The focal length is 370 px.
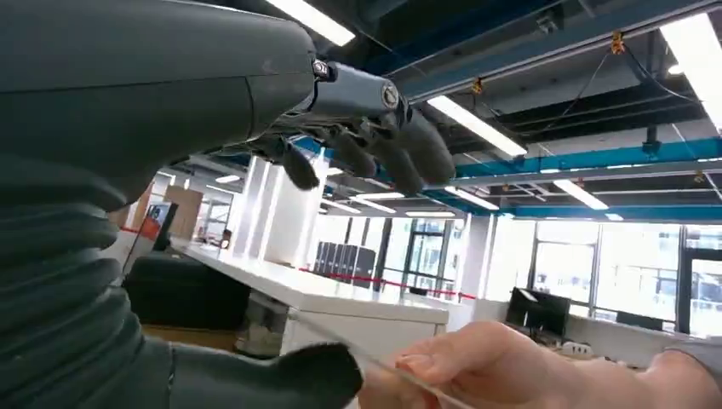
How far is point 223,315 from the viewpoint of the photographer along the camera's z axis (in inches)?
25.43

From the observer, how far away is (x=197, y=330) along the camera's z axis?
63.2cm

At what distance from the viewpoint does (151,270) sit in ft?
1.97

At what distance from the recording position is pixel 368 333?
0.36 m

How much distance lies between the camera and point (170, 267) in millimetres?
614
